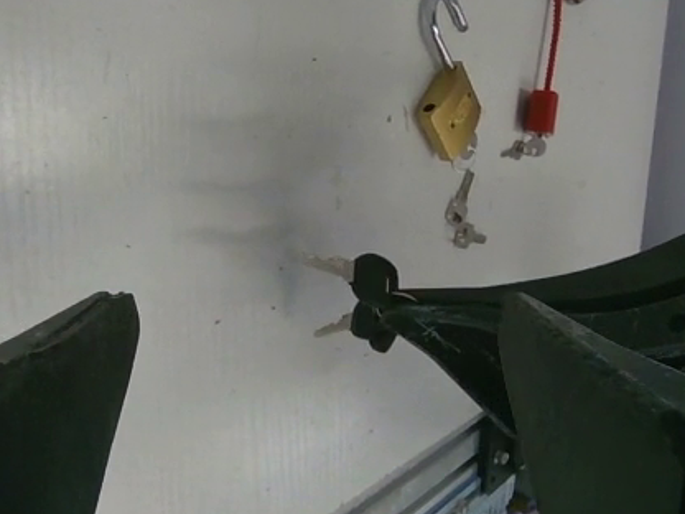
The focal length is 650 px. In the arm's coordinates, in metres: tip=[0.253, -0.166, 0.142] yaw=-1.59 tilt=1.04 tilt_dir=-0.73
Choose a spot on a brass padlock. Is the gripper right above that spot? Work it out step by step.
Brass padlock: pixel (450, 107)
Spot straight below the gripper: (59, 237)
Gap right in the image ≈ 0.233 m
Gap up in the image ≈ 0.047 m
Image right, in the arm's axes = (cos(yaw), sin(yaw)) = (cos(-1.59), sin(-1.59)) = (-0.019, -1.000)
Image up, in the arm's axes = (-sin(yaw), cos(yaw)) = (1.000, -0.019)
Move = gap right × image right + gap up × image up = 0.233 × (-0.019, -1.000) + 0.047 × (1.000, -0.019) = (0.043, -0.234) m
Goal = tip + move = (0.253, -0.166) + (0.043, -0.234) = (0.296, -0.400) m
Distance to move = √(0.043² + (-0.234)²) = 0.238 m
Lined up (within 0.02 m)? 0.238 ≥ 0.02, so no
